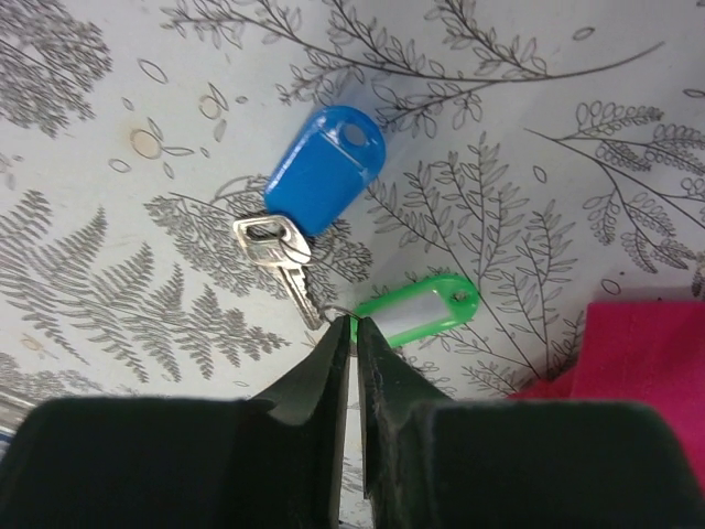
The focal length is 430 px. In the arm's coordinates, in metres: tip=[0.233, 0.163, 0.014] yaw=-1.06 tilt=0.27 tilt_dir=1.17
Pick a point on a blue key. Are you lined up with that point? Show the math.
Blue key: at (334, 159)
Spot straight below the gripper: (358, 307)
Gap right in the picture ≈ -0.006 m
Gap up in the picture ≈ 0.059 m
Picture right, in the arm's axes = (cos(yaw), sin(yaw)) = (cos(-1.06), sin(-1.06)) = (0.489, -0.872)
Picture up, in the arm's axes = (-sin(yaw), cos(yaw)) = (0.872, 0.489)
Move = gap right × picture right + gap up × picture up = -0.006 × (0.489, -0.872) + 0.059 × (0.872, 0.489) = (0.049, 0.034) m
New position = tip + move = (0.233, 0.163) + (0.049, 0.034) = (0.282, 0.197) m
Distance to move = √(0.049² + 0.034²) = 0.060 m
Lined up (within 0.02 m)? 0.060 ≥ 0.02, so no
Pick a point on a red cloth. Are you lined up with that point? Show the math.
Red cloth: at (642, 353)
Spot straight below the gripper: (358, 307)
Gap right in the picture ≈ 0.086 m
Gap up in the picture ≈ 0.012 m (measured in the arm's xy plane; from this camera angle, the point appears below the landing spot)
Picture right, in the arm's axes = (cos(yaw), sin(yaw)) = (cos(-1.06), sin(-1.06)) = (0.489, -0.872)
Picture up, in the arm's axes = (-sin(yaw), cos(yaw)) = (0.872, 0.489)
Move = gap right × picture right + gap up × picture up = 0.086 × (0.489, -0.872) + 0.012 × (0.872, 0.489) = (0.053, -0.069) m
New position = tip + move = (0.233, 0.163) + (0.053, -0.069) = (0.286, 0.094) m
Distance to move = √(0.053² + (-0.069)²) = 0.087 m
Lined up (within 0.02 m)? 0.087 ≥ 0.02, so no
